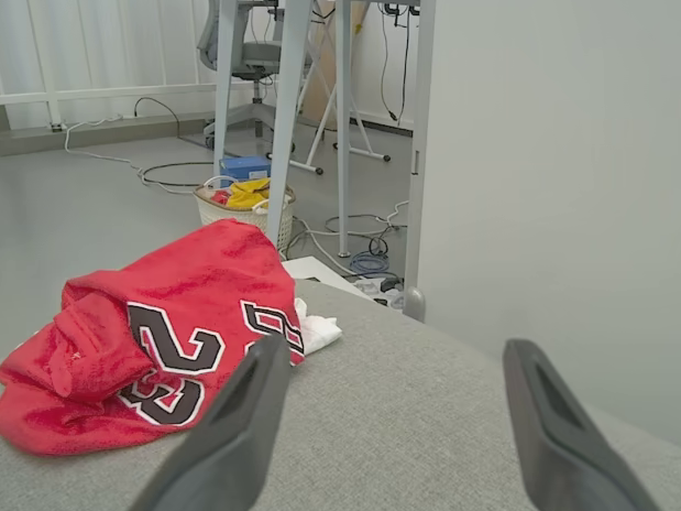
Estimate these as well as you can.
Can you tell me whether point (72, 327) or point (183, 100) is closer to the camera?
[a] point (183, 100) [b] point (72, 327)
b
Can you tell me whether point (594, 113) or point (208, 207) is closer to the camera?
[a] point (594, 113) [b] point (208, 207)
a
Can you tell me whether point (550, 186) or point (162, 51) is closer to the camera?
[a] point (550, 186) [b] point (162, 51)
a
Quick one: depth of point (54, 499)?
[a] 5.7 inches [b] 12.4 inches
b
